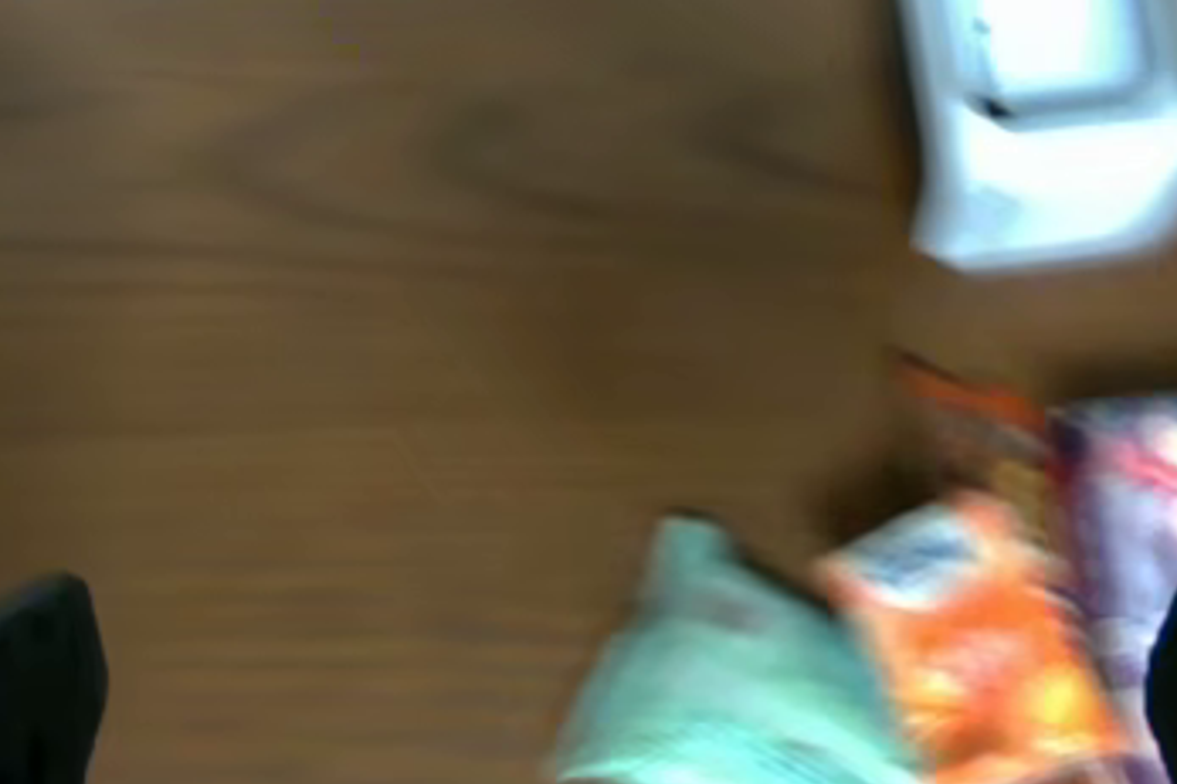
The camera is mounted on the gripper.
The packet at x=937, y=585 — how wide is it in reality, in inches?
2.1 inches

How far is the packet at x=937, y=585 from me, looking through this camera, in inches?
12.2 inches

